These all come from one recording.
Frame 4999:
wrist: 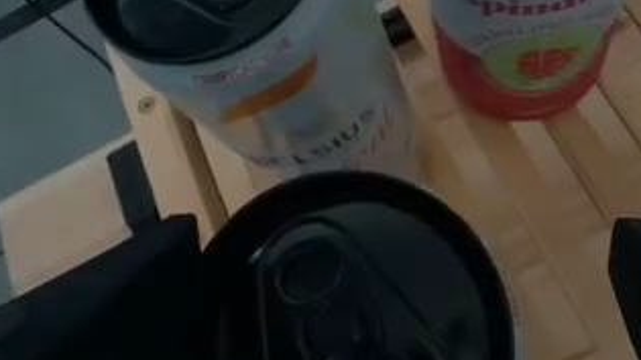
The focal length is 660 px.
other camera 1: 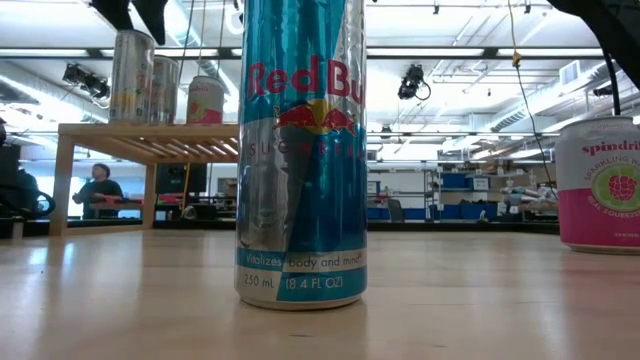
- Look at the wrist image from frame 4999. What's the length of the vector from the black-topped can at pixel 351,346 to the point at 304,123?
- 64 millimeters
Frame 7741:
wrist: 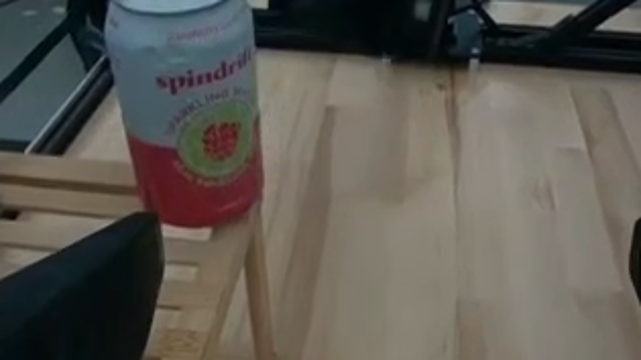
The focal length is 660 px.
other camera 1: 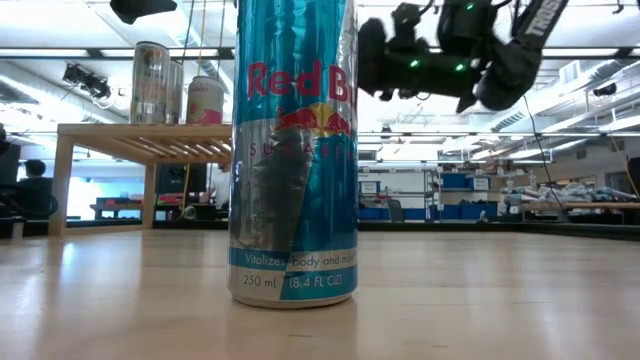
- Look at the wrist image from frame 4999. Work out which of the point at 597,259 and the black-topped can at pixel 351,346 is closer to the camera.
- The black-topped can at pixel 351,346
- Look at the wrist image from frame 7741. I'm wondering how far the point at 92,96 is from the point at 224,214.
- 458 millimeters
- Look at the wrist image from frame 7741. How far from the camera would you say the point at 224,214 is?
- 336 millimeters
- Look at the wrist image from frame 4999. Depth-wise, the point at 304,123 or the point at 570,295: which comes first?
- The point at 304,123
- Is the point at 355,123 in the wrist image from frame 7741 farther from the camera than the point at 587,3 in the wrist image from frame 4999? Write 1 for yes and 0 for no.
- 1
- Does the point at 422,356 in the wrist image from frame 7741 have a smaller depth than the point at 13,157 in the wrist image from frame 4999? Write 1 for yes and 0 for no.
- 1
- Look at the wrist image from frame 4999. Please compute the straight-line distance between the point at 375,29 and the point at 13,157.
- 1507 millimeters
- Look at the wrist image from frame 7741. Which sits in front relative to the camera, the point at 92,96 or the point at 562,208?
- The point at 562,208
